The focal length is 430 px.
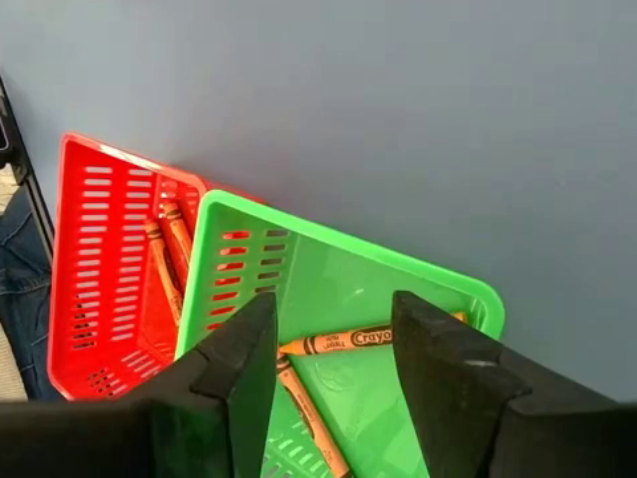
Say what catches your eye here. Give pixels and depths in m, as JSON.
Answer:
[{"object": "green tray", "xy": [327, 306], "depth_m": 0.207}]

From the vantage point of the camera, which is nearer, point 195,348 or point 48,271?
point 195,348

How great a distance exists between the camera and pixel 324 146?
20.2 centimetres

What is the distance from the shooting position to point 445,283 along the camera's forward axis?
0.121 meters

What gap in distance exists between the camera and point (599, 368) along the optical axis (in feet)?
0.500

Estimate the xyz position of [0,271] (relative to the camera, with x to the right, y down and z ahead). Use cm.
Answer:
(-45.5, 4.7, 59.2)

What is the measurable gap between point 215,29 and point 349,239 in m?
0.164

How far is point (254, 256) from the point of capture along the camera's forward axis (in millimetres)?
194

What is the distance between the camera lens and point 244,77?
0.224 metres

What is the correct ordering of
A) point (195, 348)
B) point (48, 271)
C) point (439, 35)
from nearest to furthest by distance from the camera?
point (195, 348) < point (439, 35) < point (48, 271)

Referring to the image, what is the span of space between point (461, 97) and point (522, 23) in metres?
0.031

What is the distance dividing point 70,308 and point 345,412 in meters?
0.172

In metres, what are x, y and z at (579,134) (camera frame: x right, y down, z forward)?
(0.088, -0.035, 0.149)

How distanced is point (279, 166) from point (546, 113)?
11.8cm

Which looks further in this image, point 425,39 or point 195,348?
point 425,39

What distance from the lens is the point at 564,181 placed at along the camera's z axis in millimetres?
152

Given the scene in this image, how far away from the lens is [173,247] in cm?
26.1

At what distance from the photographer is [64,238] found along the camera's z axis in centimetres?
23.5
